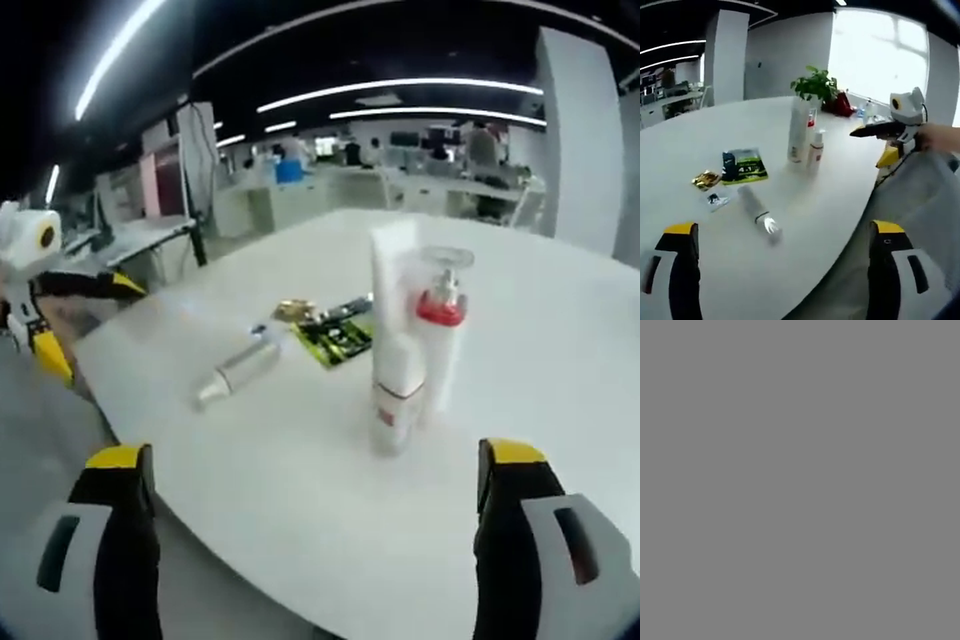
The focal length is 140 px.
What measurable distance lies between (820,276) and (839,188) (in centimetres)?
22.9

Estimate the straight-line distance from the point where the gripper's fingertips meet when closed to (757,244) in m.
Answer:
0.13

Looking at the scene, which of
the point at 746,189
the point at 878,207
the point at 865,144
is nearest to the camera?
the point at 746,189

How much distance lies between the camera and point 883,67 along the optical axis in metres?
1.64

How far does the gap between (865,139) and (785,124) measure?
432mm

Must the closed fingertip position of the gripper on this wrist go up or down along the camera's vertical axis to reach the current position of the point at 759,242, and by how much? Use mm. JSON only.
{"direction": "down", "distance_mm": 92}

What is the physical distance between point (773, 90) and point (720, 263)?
10.922 ft

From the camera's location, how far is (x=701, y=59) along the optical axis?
3015 mm

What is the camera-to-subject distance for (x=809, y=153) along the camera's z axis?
36.7 centimetres

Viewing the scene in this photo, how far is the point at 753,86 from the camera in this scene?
313.0 centimetres

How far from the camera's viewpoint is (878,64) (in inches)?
65.66

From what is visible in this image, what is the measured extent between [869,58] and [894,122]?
92.77 inches

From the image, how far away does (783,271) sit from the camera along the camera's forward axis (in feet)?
0.56

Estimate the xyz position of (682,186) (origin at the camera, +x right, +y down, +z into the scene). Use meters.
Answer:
(-0.294, 0.068, 0.261)

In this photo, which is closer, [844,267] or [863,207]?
[844,267]

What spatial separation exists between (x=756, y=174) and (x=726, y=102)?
2.86m

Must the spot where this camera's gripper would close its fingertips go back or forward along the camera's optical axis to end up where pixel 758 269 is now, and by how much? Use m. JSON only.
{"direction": "forward", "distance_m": 0.041}

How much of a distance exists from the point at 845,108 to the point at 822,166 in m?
0.80

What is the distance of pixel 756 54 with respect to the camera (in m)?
2.67

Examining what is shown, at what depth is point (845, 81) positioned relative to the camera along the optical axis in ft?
7.00

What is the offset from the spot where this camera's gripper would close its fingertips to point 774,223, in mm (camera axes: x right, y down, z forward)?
(-27, 62, 105)

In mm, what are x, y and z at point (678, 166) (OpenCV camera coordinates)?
(-369, 20, 313)

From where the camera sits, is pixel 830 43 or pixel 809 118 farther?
pixel 830 43

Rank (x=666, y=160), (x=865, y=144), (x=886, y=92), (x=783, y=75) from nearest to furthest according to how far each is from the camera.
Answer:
(x=666, y=160), (x=865, y=144), (x=886, y=92), (x=783, y=75)

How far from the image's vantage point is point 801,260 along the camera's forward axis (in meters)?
0.19

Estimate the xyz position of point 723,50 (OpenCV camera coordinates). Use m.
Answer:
(-1.394, -2.142, 1.807)
